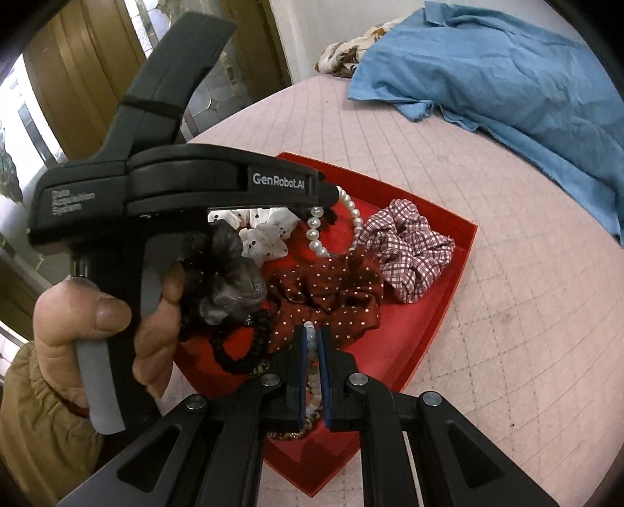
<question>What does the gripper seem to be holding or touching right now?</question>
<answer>Its jaws are at a pale beaded band in the tray, though it isn't clear whether they have gripped it.</answer>
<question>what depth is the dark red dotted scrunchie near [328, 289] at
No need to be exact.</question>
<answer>Roughly 15 cm from the viewpoint.</answer>
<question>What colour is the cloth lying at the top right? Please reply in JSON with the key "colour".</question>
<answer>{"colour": "blue"}</answer>
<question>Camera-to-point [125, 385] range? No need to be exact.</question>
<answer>Looks like 8 cm.</answer>
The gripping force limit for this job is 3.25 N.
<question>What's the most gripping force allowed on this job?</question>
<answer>3.25 N</answer>
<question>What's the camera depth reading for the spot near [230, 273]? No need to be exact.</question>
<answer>16 cm.</answer>
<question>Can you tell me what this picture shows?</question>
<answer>A hand holds a black gripper device over a red tray of scrunchies and beaded bands, set on a pale quilted surface with a blue cloth nearby.</answer>
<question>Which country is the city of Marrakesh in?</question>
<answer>Morocco</answer>
